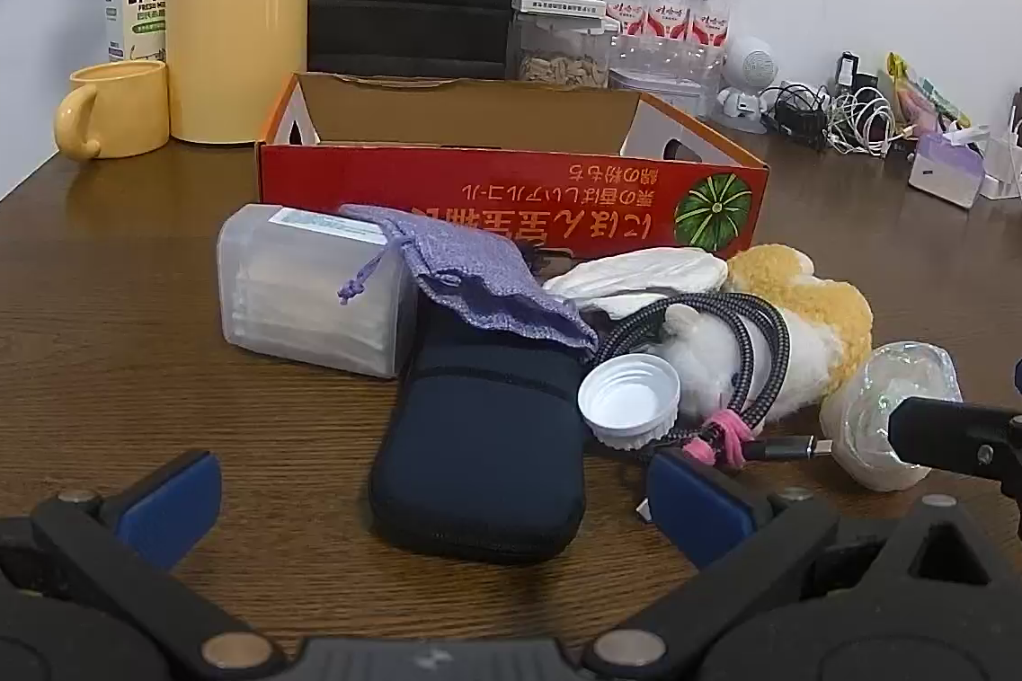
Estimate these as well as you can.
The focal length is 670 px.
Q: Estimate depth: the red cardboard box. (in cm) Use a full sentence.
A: From where the picture was taken, the red cardboard box is about 39.3 cm away.
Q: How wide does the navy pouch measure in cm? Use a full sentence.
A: Measured across, the navy pouch comes to 7.2 cm.
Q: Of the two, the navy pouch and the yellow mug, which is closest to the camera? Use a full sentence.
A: Of the navy pouch and the yellow mug, the one in front from the camera's view is the navy pouch.
